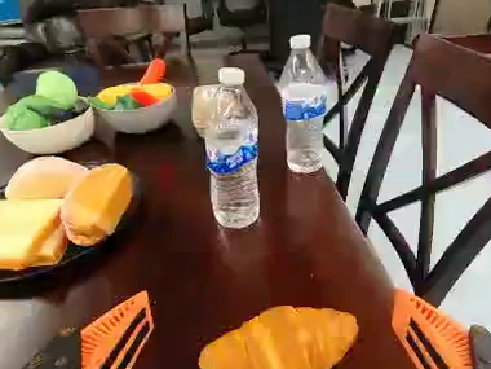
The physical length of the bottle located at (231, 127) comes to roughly 19.2 cm.
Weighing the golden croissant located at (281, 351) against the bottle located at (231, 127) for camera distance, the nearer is the golden croissant.
